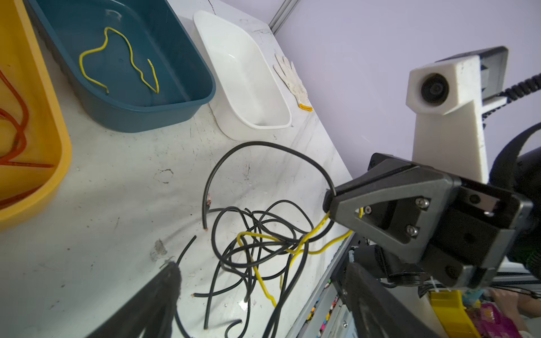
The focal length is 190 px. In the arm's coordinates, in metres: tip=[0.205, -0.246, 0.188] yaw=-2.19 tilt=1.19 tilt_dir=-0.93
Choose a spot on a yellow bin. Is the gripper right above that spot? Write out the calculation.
Yellow bin: pixel (48, 136)
Where the gripper would land: (165, 296)
Gap right in the image ≈ -0.143 m
Gap up in the image ≈ 0.111 m
Image right, in the arm's axes = (cos(yaw), sin(yaw)) = (cos(-2.19), sin(-2.19)) = (-0.580, -0.814)
Image up, in the arm's axes = (-sin(yaw), cos(yaw)) = (0.814, -0.580)
Move = gap right × image right + gap up × image up = -0.143 × (-0.580, -0.814) + 0.111 × (0.814, -0.580) = (0.173, 0.052) m
New position = tip + move = (0.205, -0.246) + (0.173, 0.052) = (0.378, -0.194) m
Length of the move = √(0.173² + 0.052²) = 0.181 m
Lined up (within 0.02 m)? 0.181 ≥ 0.02, so no
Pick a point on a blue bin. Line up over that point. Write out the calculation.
Blue bin: pixel (70, 22)
Where the gripper would land: (165, 296)
Gap right in the image ≈ -0.204 m
Gap up in the image ≈ 0.282 m
Image right, in the arm's axes = (cos(yaw), sin(yaw)) = (cos(-2.19), sin(-2.19)) = (-0.580, -0.814)
Image up, in the arm's axes = (-sin(yaw), cos(yaw)) = (0.814, -0.580)
Move = gap right × image right + gap up × image up = -0.204 × (-0.580, -0.814) + 0.282 × (0.814, -0.580) = (0.348, 0.002) m
New position = tip + move = (0.205, -0.246) + (0.348, 0.002) = (0.553, -0.244) m
Length of the move = √(0.348² + 0.002²) = 0.348 m
Already lined up (within 0.02 m)? 0.348 ≥ 0.02, so no
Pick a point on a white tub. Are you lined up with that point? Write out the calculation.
White tub: pixel (250, 109)
Where the gripper would land: (165, 296)
Gap right in the image ≈ 0.084 m
Gap up in the image ≈ 0.336 m
Image right, in the arm's axes = (cos(yaw), sin(yaw)) = (cos(-2.19), sin(-2.19)) = (-0.580, -0.814)
Image up, in the arm's axes = (-sin(yaw), cos(yaw)) = (0.814, -0.580)
Move = gap right × image right + gap up × image up = 0.084 × (-0.580, -0.814) + 0.336 × (0.814, -0.580) = (0.225, -0.263) m
New position = tip + move = (0.205, -0.246) + (0.225, -0.263) = (0.430, -0.509) m
Length of the move = √(0.225² + (-0.263)²) = 0.346 m
Lined up (within 0.02 m)? 0.346 ≥ 0.02, so no
